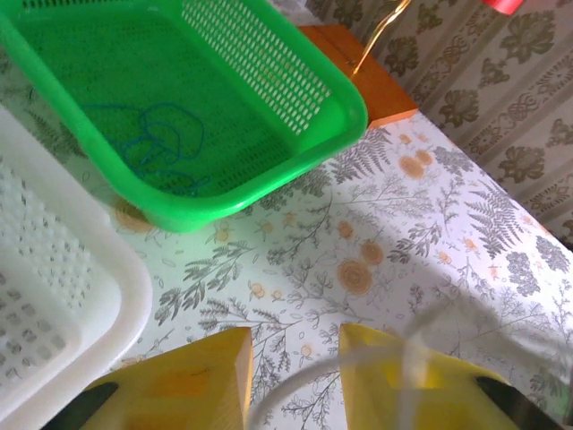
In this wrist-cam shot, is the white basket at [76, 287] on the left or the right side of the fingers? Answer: For the white basket at [76, 287], it's left.
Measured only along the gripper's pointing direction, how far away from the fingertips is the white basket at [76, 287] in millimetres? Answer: Roughly 111 mm ahead of the tips.
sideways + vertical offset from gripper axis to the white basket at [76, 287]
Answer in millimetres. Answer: To center the white basket at [76, 287] on the tool axis, the gripper moves 140 mm to the left and 67 mm down.
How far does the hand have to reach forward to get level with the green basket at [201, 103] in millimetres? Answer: Approx. 353 mm.
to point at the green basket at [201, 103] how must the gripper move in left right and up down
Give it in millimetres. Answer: You'd go 106 mm to the left and 12 mm up.
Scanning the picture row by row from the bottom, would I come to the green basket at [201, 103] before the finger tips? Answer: No.
